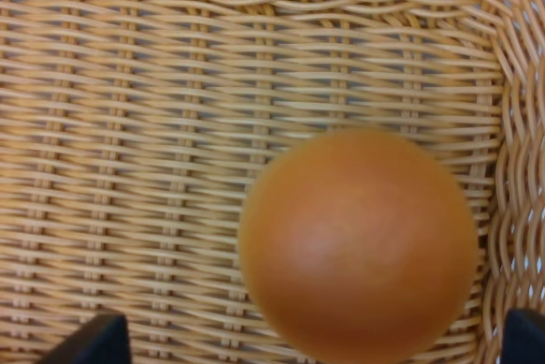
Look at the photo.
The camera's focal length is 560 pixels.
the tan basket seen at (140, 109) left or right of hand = left
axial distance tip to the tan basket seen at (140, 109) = 94 mm
